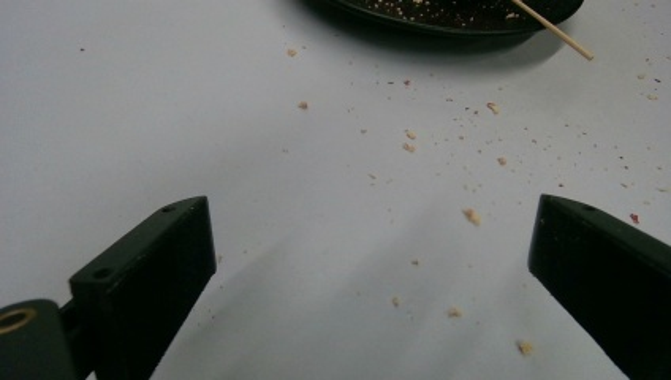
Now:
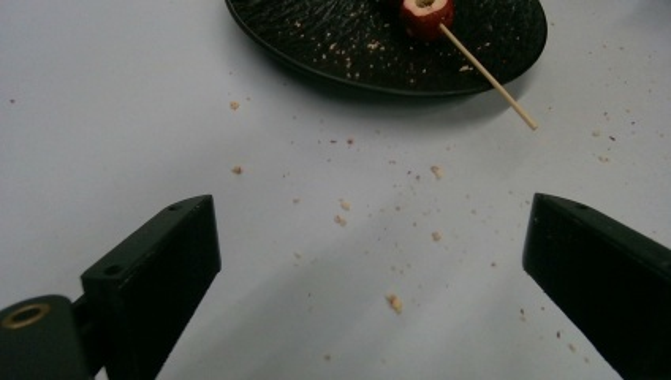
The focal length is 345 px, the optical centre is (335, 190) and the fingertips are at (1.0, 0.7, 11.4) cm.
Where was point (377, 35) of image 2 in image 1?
out of view
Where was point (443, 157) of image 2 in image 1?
[497, 96]
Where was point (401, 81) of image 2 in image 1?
[452, 25]
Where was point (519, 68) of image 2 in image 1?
[564, 13]
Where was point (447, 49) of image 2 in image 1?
[489, 3]
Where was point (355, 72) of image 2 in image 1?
[409, 16]
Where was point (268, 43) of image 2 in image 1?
out of view
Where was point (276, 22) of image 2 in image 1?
out of view
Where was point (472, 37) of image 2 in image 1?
out of view
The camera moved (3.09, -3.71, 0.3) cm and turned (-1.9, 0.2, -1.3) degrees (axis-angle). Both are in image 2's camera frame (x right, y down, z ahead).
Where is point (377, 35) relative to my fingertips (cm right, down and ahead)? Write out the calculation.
In image 1: out of view, so can't triangulate
Depth by eye ≈ 21.3 cm
Right of the camera = (x − centre x) × depth ÷ focal length = (377 − 335) × 21.3 ÷ 345 = 2.6 cm
Down from the camera = (y − centre y) × depth ÷ focal length = (35 − 190) × 21.3 ÷ 345 = -9.6 cm
From the fingertips = (right, down, depth) − fingertips = (2.6, -9.6, 21.3) − (1.0, 0.7, 11.4) = (1.6, -10.3, 9.9) cm
Between the fingers? no
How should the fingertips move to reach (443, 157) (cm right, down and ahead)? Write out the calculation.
In image 1: (497, 96)
Lens distortion: small
Without the rotation = (497, 96) rotated by (1.9, -0.2, 1.3) degrees = (499, 87)
Shift in y = 87 − 157 = -70 px
Pixels from centre = 87 − 190 = -103 px
Depth = (focal length × move down − pixels from centre × move ahead) ÷ shift = (345 × (-3.71) − (-103) × 0.3) ÷ (-70) = (-1279.95 − (-30.9)) ÷ (-70) = -1249.05 ÷ (-70) = 17.8 cm
Right of the camera = (x − centre x) × depth ÷ focal length = (443 − 335) × 17.8 ÷ 345 = 5.6 cm
Down from the camera = (y − centre y) × depth ÷ focal length = (157 − 190) × 17.8 ÷ 345 = -1.7 cm
From the fingertips = (right, down, depth) − fingertips = (5.6, -1.7, 17.8) − (1.0, 0.7, 11.4) = (4.6, -2.4, 6.4) cm
Between the fingers? no
